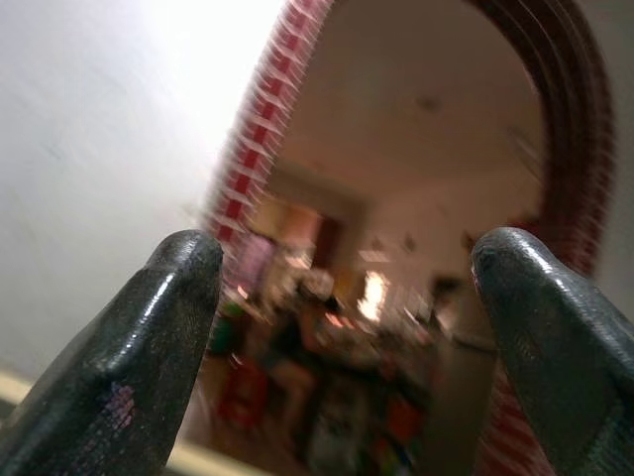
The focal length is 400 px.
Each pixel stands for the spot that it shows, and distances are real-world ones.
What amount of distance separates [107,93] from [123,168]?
0.468 ft

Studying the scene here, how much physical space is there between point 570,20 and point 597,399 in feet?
4.209

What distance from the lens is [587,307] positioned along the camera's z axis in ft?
0.217

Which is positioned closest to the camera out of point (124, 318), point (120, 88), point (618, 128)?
point (124, 318)

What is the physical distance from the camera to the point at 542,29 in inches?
43.15

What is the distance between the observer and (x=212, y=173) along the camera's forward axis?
2.452 feet

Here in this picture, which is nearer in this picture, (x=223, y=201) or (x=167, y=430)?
(x=167, y=430)

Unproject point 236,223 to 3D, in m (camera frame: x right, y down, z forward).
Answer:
(-0.147, -0.018, 0.742)

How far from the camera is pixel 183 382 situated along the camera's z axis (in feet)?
0.247

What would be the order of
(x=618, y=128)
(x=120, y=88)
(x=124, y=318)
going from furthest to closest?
(x=618, y=128), (x=120, y=88), (x=124, y=318)

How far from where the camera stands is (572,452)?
68 mm

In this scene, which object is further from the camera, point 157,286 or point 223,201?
point 223,201

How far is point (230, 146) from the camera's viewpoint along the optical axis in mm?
763

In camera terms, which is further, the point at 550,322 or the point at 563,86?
the point at 563,86

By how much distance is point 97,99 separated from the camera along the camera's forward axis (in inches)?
28.38

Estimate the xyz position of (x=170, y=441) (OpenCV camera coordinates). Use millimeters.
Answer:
(-27, 38, 74)

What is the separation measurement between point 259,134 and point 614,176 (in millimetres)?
882

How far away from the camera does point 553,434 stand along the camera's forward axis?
72mm

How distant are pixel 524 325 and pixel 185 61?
826mm

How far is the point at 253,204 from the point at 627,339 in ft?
2.366

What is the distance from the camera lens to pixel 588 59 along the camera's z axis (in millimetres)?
1027

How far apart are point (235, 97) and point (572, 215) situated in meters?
0.853

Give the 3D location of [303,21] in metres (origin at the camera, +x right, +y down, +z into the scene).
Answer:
(-0.026, -0.448, 0.846)
